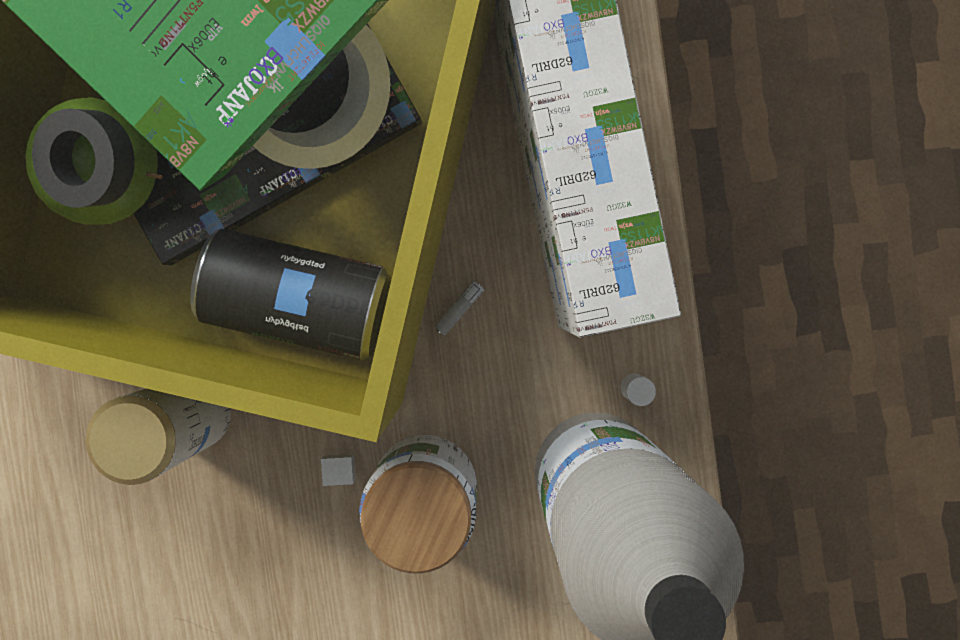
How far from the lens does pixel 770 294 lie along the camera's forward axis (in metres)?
1.469

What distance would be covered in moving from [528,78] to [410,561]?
0.978 feet

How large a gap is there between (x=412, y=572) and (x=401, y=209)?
25.4cm

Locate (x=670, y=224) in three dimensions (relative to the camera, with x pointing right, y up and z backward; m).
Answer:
(0.138, 0.069, -0.683)

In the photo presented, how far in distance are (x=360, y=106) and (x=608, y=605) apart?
355mm

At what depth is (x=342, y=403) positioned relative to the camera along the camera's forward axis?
0.547 metres

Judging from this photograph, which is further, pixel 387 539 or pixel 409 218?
pixel 387 539

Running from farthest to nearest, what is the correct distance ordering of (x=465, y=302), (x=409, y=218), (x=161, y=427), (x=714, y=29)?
(x=714, y=29)
(x=465, y=302)
(x=161, y=427)
(x=409, y=218)

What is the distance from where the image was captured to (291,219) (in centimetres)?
68.0

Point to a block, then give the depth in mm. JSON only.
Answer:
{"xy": [338, 469], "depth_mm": 674}

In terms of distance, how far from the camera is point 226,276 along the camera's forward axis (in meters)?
0.615

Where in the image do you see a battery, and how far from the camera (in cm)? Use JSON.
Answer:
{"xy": [459, 308], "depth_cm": 67.4}

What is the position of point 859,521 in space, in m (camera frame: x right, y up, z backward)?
(0.595, -0.316, -1.480)

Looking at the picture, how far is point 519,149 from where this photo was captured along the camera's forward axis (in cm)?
68.1

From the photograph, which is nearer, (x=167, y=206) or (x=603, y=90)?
(x=603, y=90)

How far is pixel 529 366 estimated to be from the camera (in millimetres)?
686

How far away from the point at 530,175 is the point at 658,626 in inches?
13.66

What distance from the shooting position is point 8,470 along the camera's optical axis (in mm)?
689

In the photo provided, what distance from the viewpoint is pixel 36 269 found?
68.1 cm
